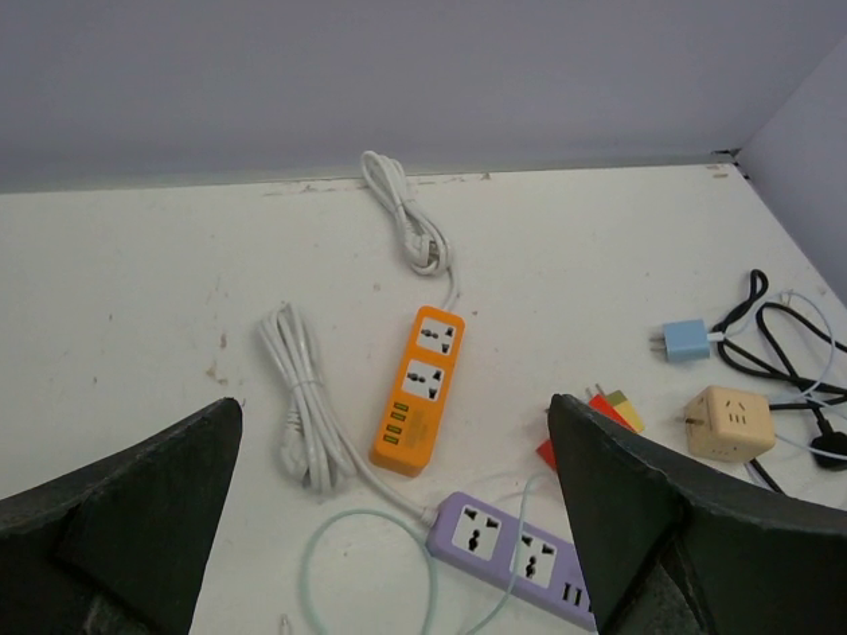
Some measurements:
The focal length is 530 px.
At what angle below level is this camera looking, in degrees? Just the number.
56
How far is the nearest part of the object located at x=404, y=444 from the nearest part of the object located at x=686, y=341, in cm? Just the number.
23
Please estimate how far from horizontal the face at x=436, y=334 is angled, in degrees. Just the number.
2
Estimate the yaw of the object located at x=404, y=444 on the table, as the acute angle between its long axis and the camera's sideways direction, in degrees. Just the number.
75
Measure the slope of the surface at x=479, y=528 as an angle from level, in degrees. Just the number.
1
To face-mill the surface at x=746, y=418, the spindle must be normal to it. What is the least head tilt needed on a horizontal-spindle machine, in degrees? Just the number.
83
